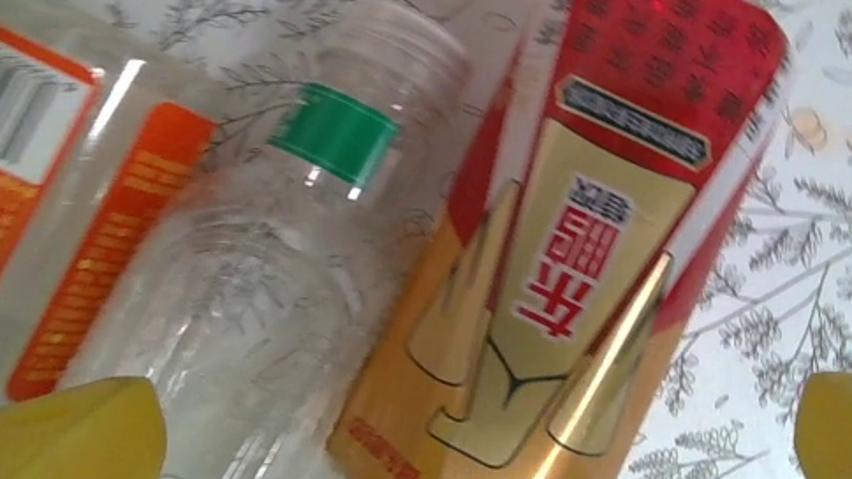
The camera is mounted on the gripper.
(1) Measured against the orange-label bottle near (36, 187), does the red-and-gold bottle near (580, 261) sit left or right in the frame?
Solution: right
(2) in the photo, does the red-and-gold bottle near (580, 261) have to go down or up to get to the orange-label bottle near (36, 187)?
Solution: up
